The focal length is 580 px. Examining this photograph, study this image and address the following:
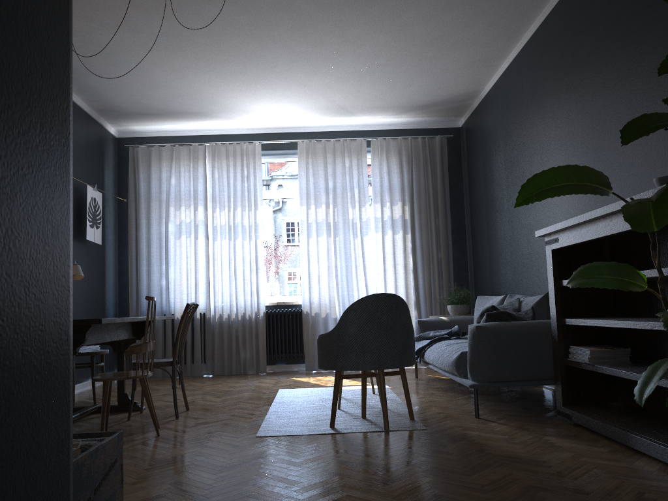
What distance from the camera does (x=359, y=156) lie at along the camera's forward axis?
700cm

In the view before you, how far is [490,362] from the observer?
3.63 metres

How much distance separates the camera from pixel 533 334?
12.0ft

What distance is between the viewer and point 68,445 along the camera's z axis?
4.72 feet

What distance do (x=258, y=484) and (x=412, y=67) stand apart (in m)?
4.30

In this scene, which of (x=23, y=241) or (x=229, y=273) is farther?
(x=229, y=273)

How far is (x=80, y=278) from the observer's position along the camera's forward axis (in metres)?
4.60

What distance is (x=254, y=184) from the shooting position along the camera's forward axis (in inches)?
273

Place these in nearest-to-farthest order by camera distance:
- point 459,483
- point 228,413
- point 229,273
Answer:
point 459,483 → point 228,413 → point 229,273

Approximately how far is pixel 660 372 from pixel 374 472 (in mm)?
1430

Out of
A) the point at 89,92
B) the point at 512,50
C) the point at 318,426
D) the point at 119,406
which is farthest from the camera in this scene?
the point at 89,92

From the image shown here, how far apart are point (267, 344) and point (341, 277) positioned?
119 cm

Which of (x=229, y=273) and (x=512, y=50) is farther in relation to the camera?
(x=229, y=273)

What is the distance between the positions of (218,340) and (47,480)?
219 inches

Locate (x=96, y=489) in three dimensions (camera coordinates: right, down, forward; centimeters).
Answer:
(-74, 71, 180)

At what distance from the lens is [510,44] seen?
16.8 feet

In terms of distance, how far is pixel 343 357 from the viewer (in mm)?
3460

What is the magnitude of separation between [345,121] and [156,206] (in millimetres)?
2495

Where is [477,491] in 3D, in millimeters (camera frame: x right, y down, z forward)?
(558, 899, 2242)

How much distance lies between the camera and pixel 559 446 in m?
2.88

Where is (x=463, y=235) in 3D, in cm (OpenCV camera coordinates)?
(161, -30, 717)

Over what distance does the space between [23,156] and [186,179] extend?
5.85 m

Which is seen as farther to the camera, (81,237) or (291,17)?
(81,237)
